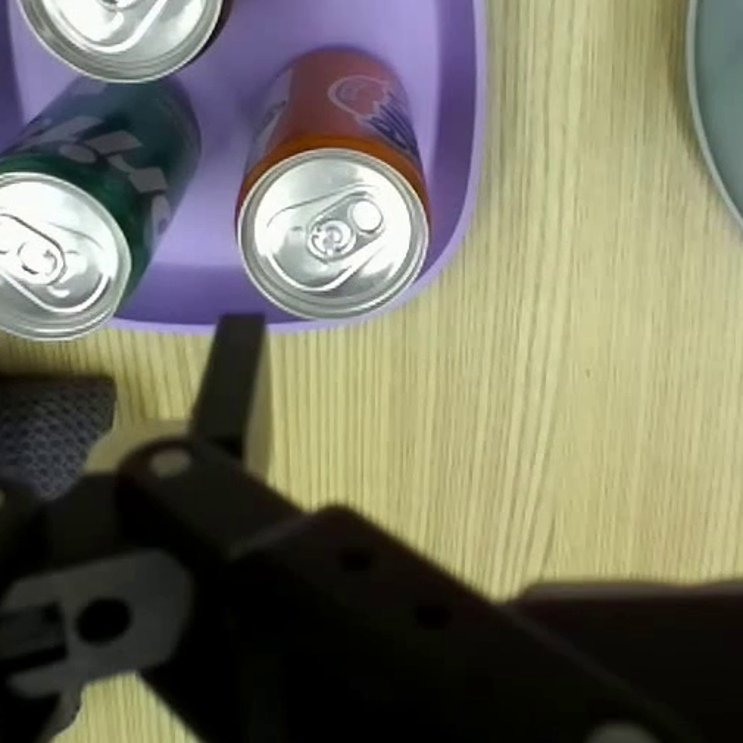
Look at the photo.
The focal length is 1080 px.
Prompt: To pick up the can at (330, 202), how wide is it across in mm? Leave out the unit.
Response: 50

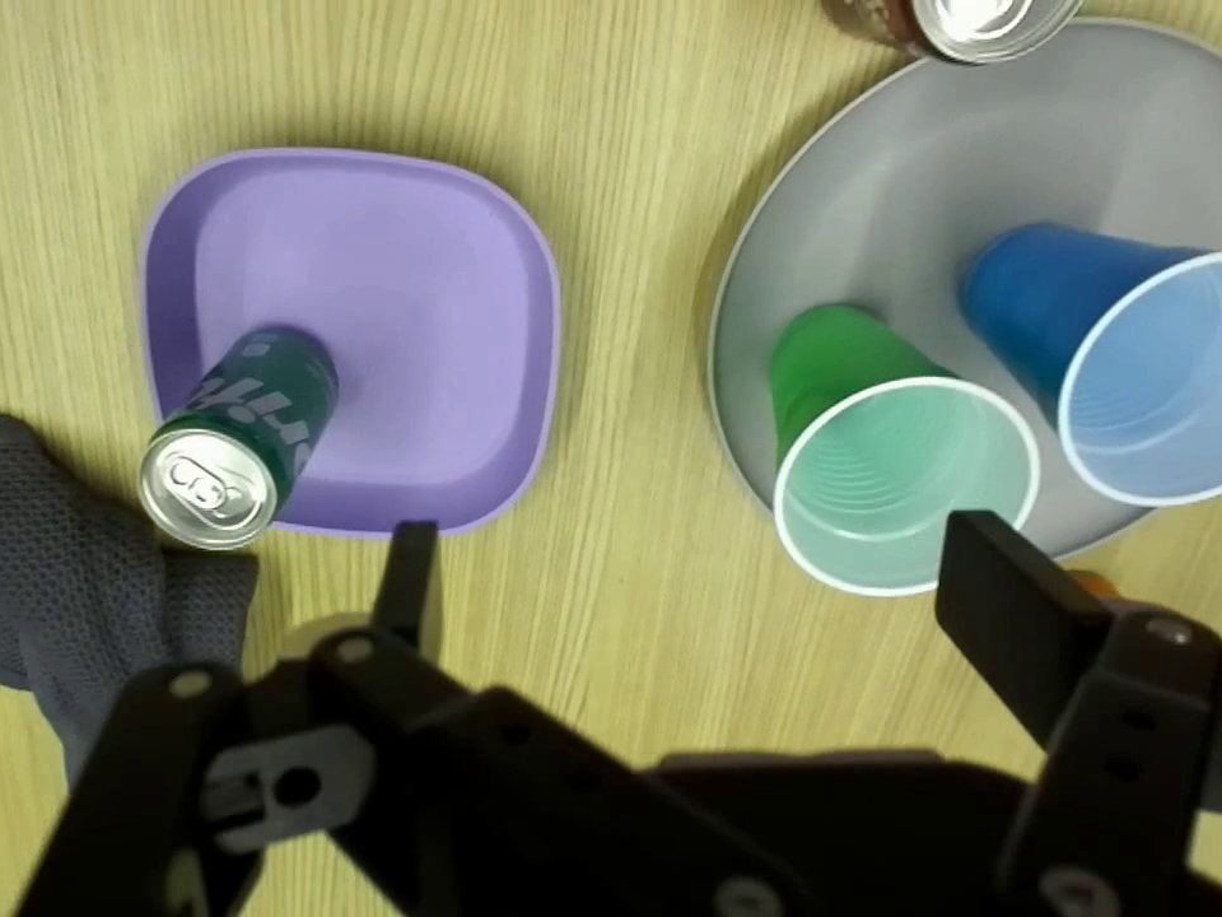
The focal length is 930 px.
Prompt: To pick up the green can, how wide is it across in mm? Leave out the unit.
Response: 51

